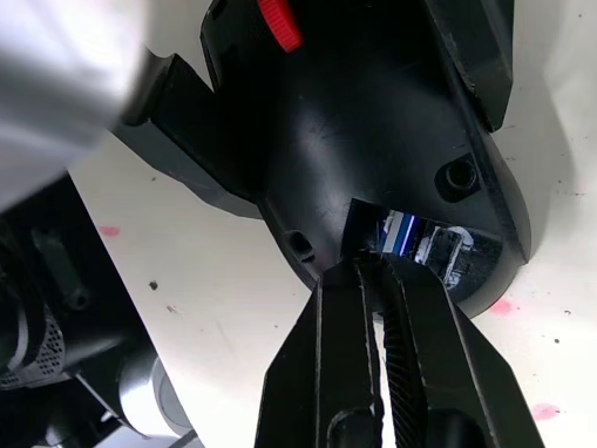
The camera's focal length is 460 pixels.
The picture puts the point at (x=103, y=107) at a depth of 9.1 centimeters.
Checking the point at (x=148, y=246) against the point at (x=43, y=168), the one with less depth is the point at (x=43, y=168).
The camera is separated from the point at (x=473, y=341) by 6.7 centimeters.
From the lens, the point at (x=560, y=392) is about 12.7 centimeters away.
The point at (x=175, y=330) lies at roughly 17.1 centimeters from the camera.
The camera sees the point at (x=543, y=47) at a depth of 10.5 centimeters.
